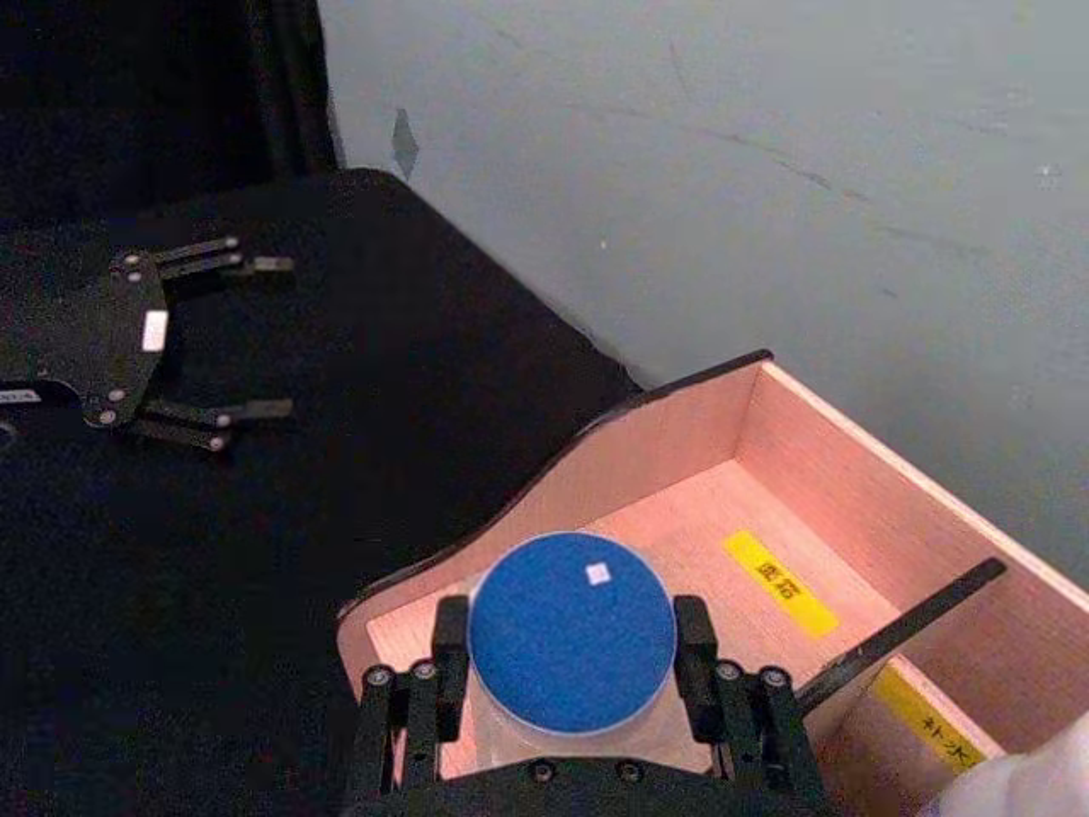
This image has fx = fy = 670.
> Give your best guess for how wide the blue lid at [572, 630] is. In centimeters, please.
about 4.6 cm
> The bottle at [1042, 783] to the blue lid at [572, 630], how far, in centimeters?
about 8.7 cm
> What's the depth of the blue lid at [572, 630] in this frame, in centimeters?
about 15.0 cm
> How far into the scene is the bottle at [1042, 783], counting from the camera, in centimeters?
about 11.1 cm
